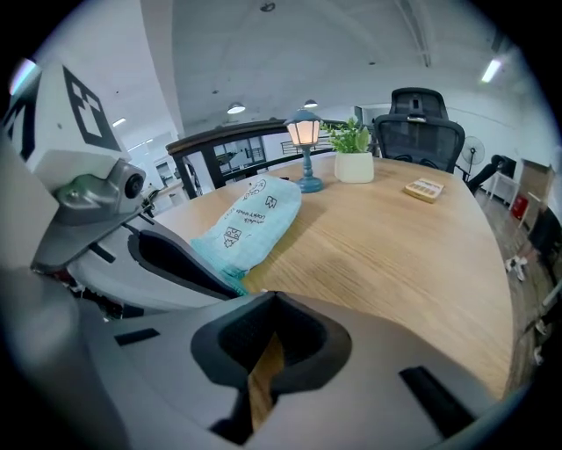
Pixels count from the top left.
[INFO] nearer the camera, the pouch at pixel column 250, row 219 or the spot at column 253, row 332: spot at column 253, row 332
[INFO] the spot at column 352, row 228 vs the spot at column 378, row 287 nearer camera: spot at column 378, row 287
[INFO] camera depth of the spot at column 265, row 169 (inches): 29.2
[INFO] depth reading for the spot at column 330, row 174 (inches): 15.9
[INFO] the pouch at pixel column 250, row 219 → the spot at column 253, row 332 length (inches): 5.4
[INFO] the spot at column 331, row 257 observed depth (inches): 5.3
[INFO] the spot at column 214, row 319 distance from lens (inches): 2.5
